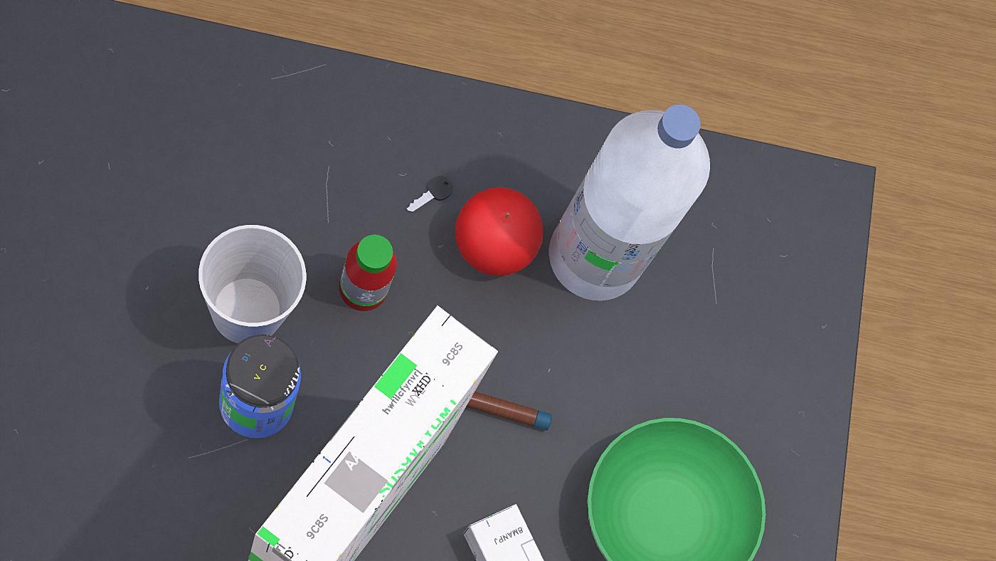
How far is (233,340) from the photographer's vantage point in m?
1.729

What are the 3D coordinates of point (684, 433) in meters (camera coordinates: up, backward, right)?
(-0.134, -1.746, 0.163)

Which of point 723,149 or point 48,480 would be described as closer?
point 48,480

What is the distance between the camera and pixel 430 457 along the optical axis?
1.674 metres

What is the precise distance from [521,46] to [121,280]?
1090mm

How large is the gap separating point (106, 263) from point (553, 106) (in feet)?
1.432

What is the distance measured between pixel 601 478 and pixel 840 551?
0.923m

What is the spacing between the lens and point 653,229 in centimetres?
162.8

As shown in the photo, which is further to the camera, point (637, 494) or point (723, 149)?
point (723, 149)

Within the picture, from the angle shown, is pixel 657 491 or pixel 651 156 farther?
pixel 657 491

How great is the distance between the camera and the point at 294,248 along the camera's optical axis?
166.9 centimetres

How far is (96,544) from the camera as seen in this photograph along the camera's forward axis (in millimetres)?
1661

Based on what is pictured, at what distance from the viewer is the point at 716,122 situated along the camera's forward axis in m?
2.727

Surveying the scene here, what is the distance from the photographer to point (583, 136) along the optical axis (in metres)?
1.853

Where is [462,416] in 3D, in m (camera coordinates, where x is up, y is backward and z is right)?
(-0.119, -1.749, -0.031)

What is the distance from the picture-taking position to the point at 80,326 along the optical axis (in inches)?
67.63

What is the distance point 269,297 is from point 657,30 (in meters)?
1.150

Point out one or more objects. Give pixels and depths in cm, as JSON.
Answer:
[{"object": "cup", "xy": [251, 280], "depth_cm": 175.2}, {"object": "bottle", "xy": [629, 202], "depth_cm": 158.6}]
